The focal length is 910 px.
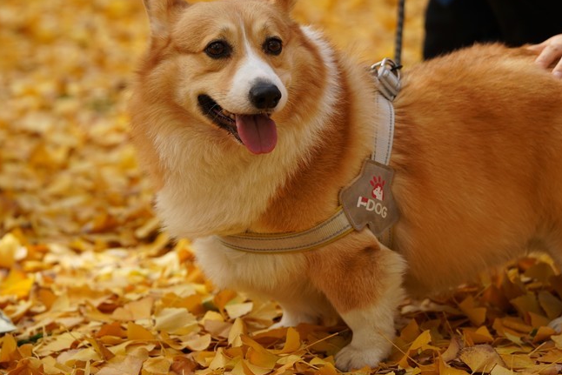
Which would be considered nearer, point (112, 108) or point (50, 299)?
point (50, 299)

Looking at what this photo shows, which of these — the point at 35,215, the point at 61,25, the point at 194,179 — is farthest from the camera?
the point at 61,25

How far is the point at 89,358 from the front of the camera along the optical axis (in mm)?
2727

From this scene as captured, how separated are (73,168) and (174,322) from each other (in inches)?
72.2

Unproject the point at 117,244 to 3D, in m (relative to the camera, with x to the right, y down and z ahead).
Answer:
(-0.69, 0.24, 3.83)

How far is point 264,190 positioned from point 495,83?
773mm

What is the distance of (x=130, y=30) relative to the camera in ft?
22.0

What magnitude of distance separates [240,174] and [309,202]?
8.2 inches

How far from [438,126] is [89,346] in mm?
1265

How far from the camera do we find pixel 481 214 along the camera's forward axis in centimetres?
269

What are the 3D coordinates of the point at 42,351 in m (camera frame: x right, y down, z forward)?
(-0.73, 0.50, 2.79)

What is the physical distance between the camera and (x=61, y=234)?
386 centimetres

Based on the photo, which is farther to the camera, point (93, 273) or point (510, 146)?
point (93, 273)

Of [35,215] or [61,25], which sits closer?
[35,215]

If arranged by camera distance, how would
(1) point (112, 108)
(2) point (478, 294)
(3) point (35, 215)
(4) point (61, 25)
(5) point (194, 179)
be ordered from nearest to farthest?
(5) point (194, 179) < (2) point (478, 294) < (3) point (35, 215) < (1) point (112, 108) < (4) point (61, 25)

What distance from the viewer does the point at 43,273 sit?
11.4 feet

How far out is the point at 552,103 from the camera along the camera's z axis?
8.63 ft

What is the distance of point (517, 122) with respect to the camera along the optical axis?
264 cm

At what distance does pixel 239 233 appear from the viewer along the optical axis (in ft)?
8.52

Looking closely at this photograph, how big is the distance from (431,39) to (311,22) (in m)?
2.33

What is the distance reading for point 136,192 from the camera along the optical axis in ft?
14.0

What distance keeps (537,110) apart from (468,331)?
0.69 metres

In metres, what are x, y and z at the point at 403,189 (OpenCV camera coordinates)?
(0.36, 0.00, 2.63)
